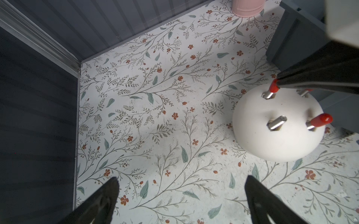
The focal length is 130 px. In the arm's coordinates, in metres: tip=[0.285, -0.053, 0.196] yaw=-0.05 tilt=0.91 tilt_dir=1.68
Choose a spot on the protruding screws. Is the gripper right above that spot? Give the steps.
Protruding screws: pixel (268, 94)
Spot straight below the gripper: (197, 175)
Error right in the image ≈ 0.110 m
Error up in the image ≈ 0.096 m
Image right, in the arm's axes = (cos(yaw), sin(yaw)) = (cos(-0.05), sin(-0.05)) = (0.999, -0.050)
Image up, in the arm's axes = (-sin(yaw), cos(yaw)) = (0.050, 0.999)
Move = error right * image right + error up * image up = 0.110 * (0.999, -0.050) + 0.096 * (0.050, 0.999) = (0.115, 0.090) m
Goal = tip + move = (0.285, -0.053) + (0.115, 0.090) = (0.400, 0.037) m
Length of the move = sqrt(0.115^2 + 0.090^2) = 0.146 m
Lined up (within 0.02 m)? 0.146 >= 0.02, so no
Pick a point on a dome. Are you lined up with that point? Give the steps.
Dome: pixel (278, 143)
Spot straight below the gripper: (197, 175)
Error right in the image ≈ 0.114 m
Error up in the image ≈ 0.039 m
Image right, in the arm's axes = (cos(yaw), sin(yaw)) = (cos(-0.05), sin(-0.05)) = (0.999, -0.050)
Image up, in the arm's axes = (-sin(yaw), cos(yaw)) = (0.050, 0.999)
Move = error right * image right + error up * image up = 0.114 * (0.999, -0.050) + 0.039 * (0.050, 0.999) = (0.116, 0.033) m
Goal = tip + move = (0.285, -0.053) + (0.116, 0.033) = (0.401, -0.020) m
Length of the move = sqrt(0.116^2 + 0.033^2) = 0.121 m
Lined up (within 0.02 m)? 0.121 >= 0.02, so no
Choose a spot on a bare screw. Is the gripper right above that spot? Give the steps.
Bare screw: pixel (277, 123)
Spot straight below the gripper: (197, 175)
Error right in the image ≈ 0.109 m
Error up in the image ≈ 0.058 m
Image right, in the arm's axes = (cos(yaw), sin(yaw)) = (cos(-0.05), sin(-0.05)) = (0.999, -0.050)
Image up, in the arm's axes = (-sin(yaw), cos(yaw)) = (0.050, 0.999)
Move = error right * image right + error up * image up = 0.109 * (0.999, -0.050) + 0.058 * (0.050, 0.999) = (0.112, 0.052) m
Goal = tip + move = (0.285, -0.053) + (0.112, 0.052) = (0.397, -0.001) m
Length of the move = sqrt(0.112^2 + 0.052^2) = 0.123 m
Lined up (within 0.02 m)? 0.123 >= 0.02, so no
